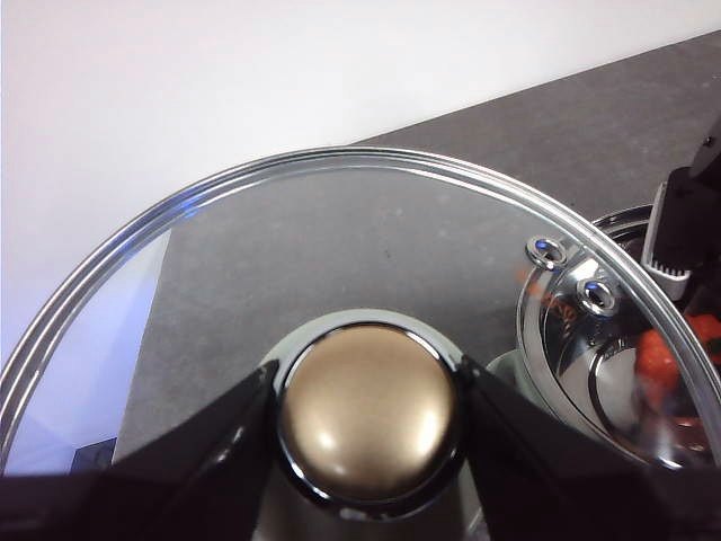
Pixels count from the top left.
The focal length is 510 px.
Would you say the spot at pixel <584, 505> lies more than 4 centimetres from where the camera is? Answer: Yes
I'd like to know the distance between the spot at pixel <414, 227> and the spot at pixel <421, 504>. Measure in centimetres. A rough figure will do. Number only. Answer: 60
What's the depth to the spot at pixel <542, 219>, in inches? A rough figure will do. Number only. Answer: 8
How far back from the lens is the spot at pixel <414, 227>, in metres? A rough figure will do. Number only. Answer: 0.68
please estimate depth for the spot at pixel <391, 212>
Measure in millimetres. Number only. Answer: 719
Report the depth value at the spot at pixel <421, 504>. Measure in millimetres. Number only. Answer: 98
